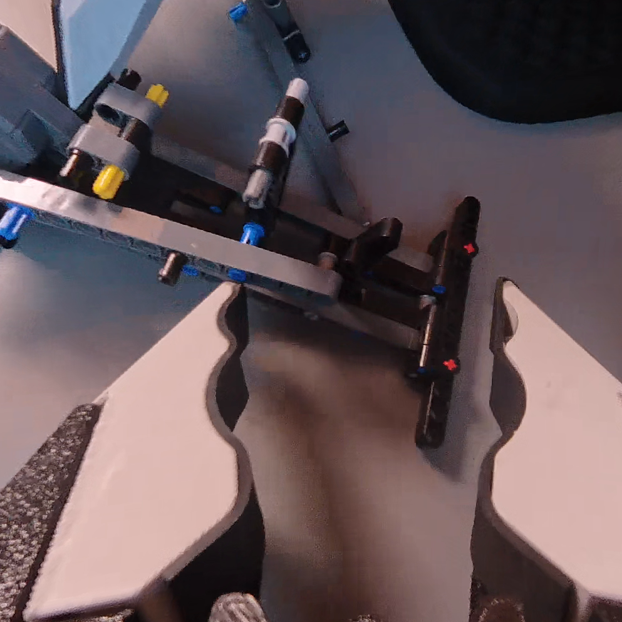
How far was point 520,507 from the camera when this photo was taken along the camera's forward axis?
6.8cm

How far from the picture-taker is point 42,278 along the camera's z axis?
172 millimetres

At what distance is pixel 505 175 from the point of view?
0.735ft

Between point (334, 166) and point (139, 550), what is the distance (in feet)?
0.544

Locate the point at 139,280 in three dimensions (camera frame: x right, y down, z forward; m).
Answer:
(-0.054, -0.010, 0.177)

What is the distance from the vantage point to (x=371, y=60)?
23.7 cm

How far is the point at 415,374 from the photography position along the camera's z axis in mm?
161

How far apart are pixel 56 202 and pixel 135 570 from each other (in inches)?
4.17

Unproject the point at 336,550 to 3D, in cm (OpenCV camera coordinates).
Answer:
(0.9, 7.4, 15.1)

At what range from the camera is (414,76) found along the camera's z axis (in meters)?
0.239

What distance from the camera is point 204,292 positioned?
0.179 meters

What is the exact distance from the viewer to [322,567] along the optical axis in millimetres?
148

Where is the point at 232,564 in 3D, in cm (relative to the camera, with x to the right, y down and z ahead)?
(-1.0, 3.5, 7.0)

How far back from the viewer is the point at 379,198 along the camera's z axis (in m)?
0.207
